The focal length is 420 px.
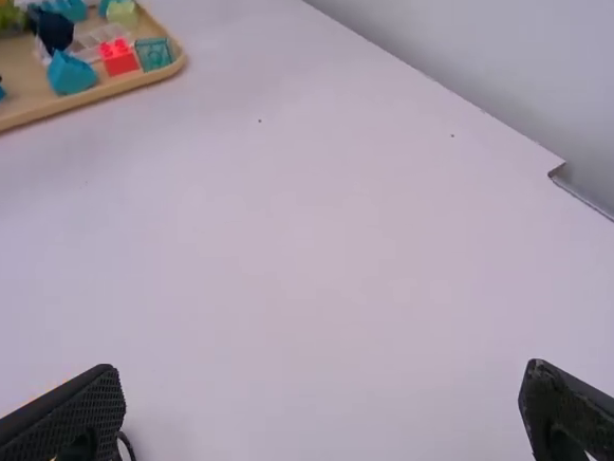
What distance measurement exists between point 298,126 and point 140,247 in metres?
0.175

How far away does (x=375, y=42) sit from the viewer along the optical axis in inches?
20.10

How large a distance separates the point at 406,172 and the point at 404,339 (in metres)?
0.147

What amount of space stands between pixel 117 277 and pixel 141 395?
86mm

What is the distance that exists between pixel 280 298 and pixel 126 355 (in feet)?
0.315

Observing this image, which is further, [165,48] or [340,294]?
[165,48]

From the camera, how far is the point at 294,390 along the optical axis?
0.226 m

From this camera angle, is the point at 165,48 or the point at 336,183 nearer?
the point at 336,183

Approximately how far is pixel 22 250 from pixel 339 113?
280 millimetres

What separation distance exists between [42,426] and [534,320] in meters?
0.254

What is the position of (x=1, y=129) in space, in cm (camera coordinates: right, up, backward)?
(-28.1, 9.3, -38.5)

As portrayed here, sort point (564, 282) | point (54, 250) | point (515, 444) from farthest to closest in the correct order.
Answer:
point (54, 250) > point (564, 282) > point (515, 444)

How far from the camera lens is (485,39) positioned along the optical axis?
1.247 ft

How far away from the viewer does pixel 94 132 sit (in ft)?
1.258

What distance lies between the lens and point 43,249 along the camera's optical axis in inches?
11.70

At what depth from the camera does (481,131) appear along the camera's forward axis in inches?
14.47

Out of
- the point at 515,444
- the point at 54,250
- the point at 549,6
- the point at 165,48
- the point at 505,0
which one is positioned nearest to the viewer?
the point at 515,444

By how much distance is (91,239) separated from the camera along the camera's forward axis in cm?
30.1

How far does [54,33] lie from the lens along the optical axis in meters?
0.426

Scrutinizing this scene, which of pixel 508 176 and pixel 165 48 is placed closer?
pixel 508 176

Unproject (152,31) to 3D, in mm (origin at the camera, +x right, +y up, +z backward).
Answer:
(-187, 241, -504)

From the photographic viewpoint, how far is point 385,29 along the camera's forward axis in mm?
487

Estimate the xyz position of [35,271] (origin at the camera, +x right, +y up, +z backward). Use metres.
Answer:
(-0.185, -0.028, -0.284)
